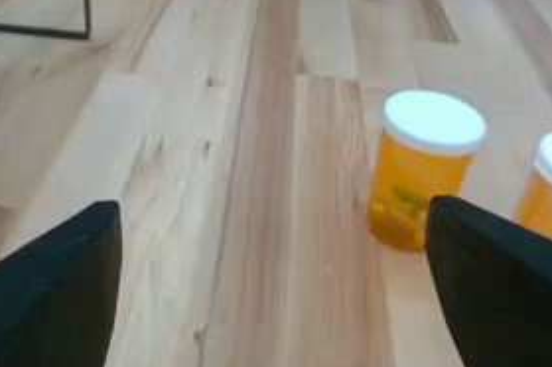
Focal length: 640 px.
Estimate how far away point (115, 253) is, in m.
0.10
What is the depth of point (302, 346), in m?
0.26
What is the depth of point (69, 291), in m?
0.08
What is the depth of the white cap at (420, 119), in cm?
27.2
